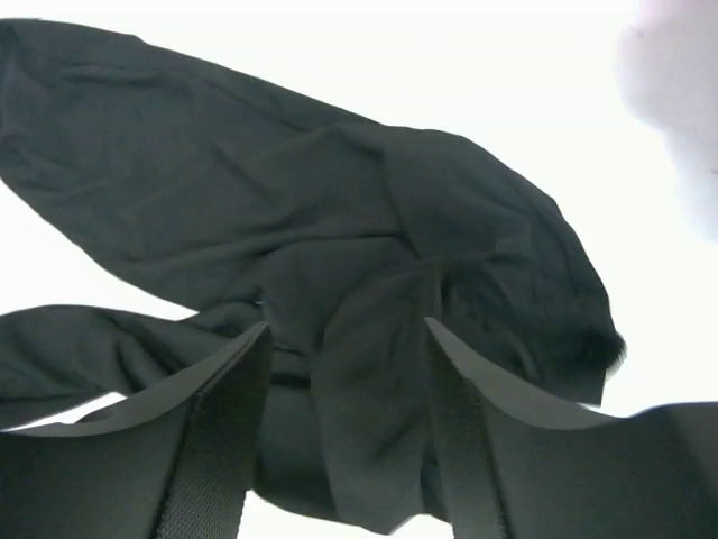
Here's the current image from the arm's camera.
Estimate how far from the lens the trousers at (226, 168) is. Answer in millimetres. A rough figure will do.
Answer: It's 401 mm away.
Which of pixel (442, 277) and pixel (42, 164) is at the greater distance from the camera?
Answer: Farther: pixel (42, 164)
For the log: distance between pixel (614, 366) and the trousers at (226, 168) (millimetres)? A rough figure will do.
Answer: About 353 mm, straight-line.
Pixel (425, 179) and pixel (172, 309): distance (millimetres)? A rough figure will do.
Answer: My estimate is 266 mm.
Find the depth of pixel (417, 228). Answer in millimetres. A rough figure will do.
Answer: Pixel (417, 228) sits about 338 mm away.
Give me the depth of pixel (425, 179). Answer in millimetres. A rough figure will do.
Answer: About 334 mm.
